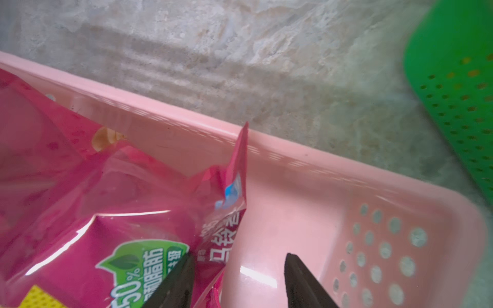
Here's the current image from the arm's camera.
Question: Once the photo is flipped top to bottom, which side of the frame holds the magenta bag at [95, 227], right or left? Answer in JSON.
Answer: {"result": "left"}

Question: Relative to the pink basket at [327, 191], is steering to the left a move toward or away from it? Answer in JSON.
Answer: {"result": "away from"}

